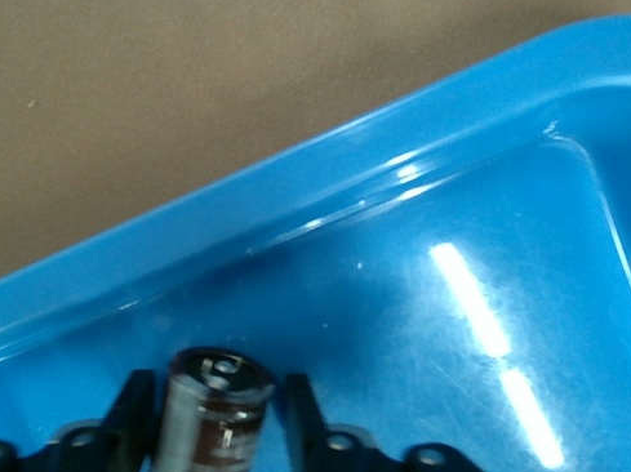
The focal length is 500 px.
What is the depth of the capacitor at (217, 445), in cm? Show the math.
True size ≈ 2.6 cm
Edges: (160, 434), (253, 453)
Size in pixels = √((253 - 160)² + (453 - 434)²) = 95 px
Distance = focal length · true size / size in pixels = 500 · 2.6 / 95 = 13.7 cm
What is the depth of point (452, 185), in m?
0.136
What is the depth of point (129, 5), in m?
0.142
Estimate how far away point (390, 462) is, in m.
0.116
